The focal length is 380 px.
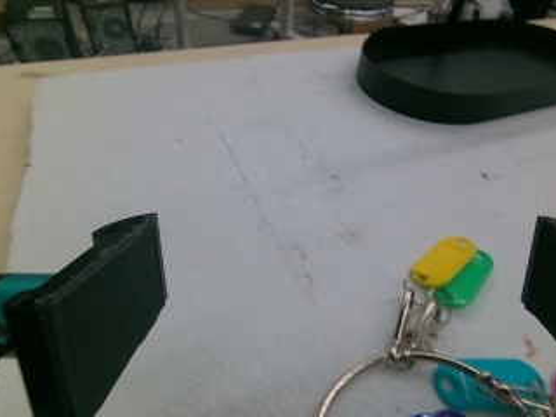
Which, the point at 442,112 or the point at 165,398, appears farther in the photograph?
the point at 442,112

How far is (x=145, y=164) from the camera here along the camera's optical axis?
10.58 inches

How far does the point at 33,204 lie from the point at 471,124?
340 mm

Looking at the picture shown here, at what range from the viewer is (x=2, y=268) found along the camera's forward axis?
0.702 feet

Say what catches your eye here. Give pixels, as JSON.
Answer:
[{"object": "ring", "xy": [390, 372]}]

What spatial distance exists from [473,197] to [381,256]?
0.094m

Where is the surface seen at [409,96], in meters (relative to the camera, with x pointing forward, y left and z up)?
(0.316, -0.113, 0.097)

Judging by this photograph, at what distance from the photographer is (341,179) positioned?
263 mm

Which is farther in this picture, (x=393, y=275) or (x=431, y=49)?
(x=431, y=49)

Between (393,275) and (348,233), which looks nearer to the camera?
(393,275)

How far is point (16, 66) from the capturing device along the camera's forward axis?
0.406 meters

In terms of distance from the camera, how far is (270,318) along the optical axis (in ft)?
0.606

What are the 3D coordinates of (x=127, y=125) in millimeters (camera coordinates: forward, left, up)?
(302, 116, 64)

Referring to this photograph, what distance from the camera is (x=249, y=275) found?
20.3 cm

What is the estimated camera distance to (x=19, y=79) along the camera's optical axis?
0.384 metres

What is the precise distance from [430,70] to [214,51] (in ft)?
0.825

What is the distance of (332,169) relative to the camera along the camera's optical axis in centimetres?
27.1

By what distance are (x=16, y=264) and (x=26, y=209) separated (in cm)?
4.4
